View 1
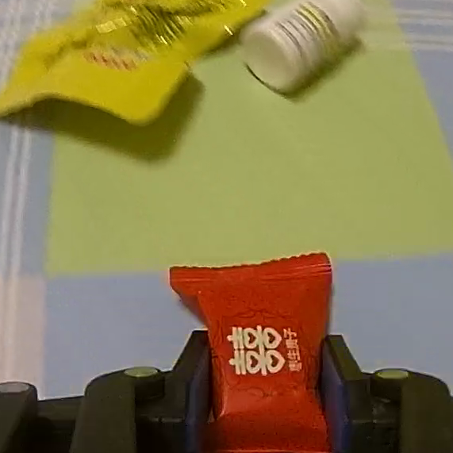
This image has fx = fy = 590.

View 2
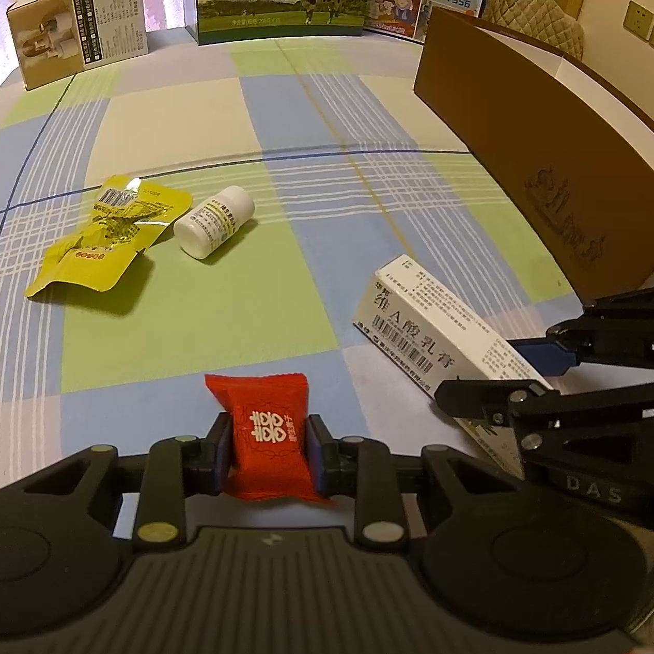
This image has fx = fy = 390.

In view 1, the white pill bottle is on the right.
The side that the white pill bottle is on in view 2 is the left.
